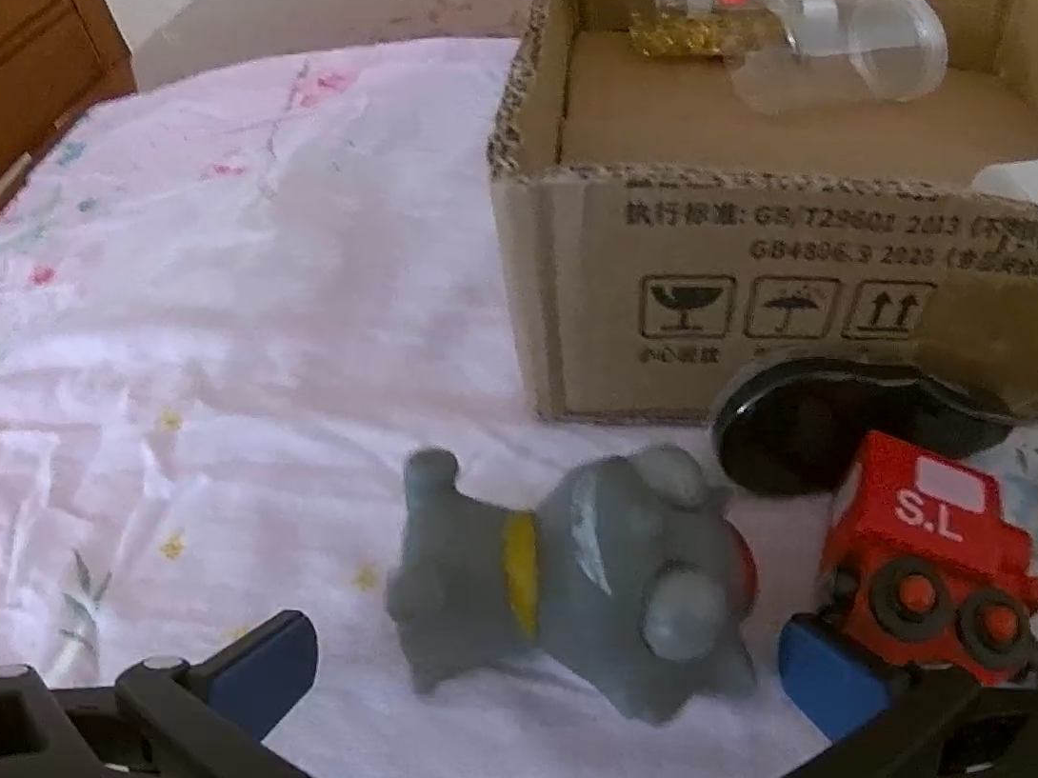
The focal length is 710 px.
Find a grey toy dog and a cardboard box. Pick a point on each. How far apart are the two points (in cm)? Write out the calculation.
Grey toy dog: pixel (567, 583), depth: about 12.7 cm
Cardboard box: pixel (889, 307), depth: about 14.5 cm
Offset in the image plane: about 9.3 cm
Depth offset = 14.5 - 12.7 = 1.8 cm
Straight-line distance = sqrt(offset in the image plane^2 + depth offset^2) = sqrt(9.3^2 + 1.8^2) = 9.5 cm
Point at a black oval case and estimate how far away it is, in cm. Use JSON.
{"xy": [832, 420], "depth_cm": 15.4}
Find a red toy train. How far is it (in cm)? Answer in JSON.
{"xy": [928, 562], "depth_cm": 13.0}
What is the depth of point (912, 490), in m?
0.140
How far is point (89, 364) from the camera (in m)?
0.205
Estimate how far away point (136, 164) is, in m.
0.284
